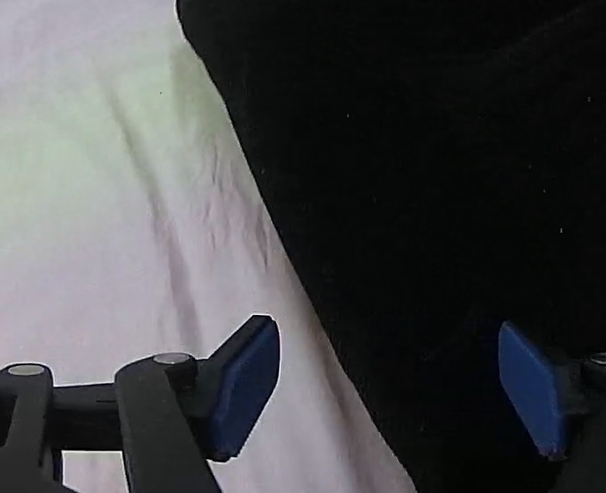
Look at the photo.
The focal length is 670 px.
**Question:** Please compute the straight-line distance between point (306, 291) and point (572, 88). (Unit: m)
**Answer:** About 0.127 meters.

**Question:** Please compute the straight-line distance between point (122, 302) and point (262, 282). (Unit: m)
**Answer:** About 0.067 meters.

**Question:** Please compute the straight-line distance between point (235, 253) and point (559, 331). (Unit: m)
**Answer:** About 0.140 meters.

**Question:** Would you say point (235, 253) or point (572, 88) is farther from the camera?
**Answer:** Point (235, 253) is more distant.

